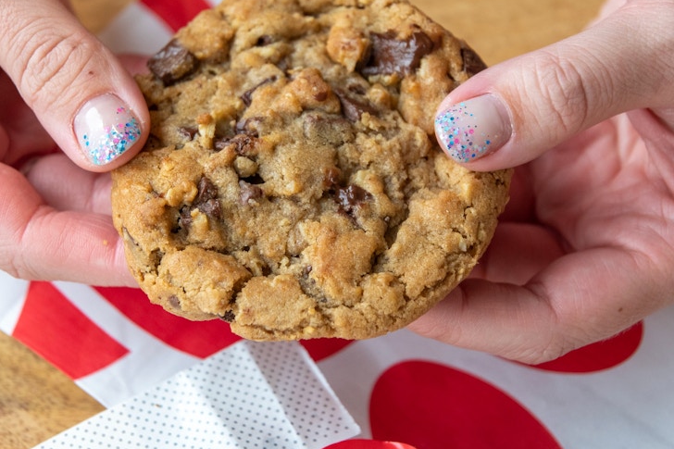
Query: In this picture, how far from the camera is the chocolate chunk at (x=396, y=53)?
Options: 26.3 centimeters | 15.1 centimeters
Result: 26.3 centimeters
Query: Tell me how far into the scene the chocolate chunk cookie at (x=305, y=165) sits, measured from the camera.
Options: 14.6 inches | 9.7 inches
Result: 9.7 inches
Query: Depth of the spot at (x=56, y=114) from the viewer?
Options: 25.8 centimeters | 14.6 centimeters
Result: 25.8 centimeters
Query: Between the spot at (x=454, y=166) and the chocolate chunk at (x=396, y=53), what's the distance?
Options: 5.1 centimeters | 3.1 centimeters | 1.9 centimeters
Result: 3.1 centimeters
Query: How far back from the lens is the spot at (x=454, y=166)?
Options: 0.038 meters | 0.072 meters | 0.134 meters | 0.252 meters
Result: 0.252 meters
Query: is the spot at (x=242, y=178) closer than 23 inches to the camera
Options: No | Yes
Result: Yes
